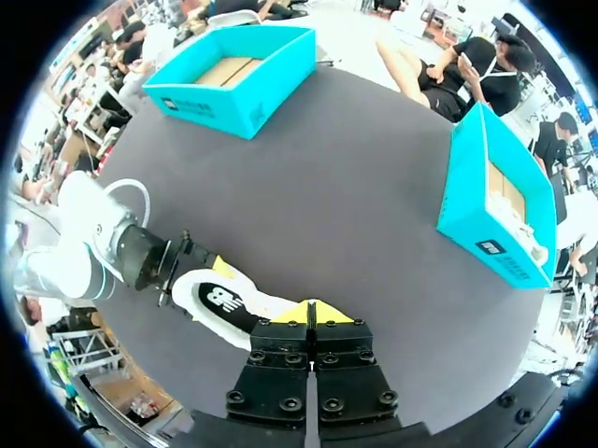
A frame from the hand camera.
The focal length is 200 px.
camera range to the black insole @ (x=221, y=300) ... 10.5 inches.
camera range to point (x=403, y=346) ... 11.4 inches.
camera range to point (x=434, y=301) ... 12.0 inches.
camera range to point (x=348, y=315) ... 11.9 inches.
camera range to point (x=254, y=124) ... 13.4 inches.
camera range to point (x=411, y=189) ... 13.6 inches.
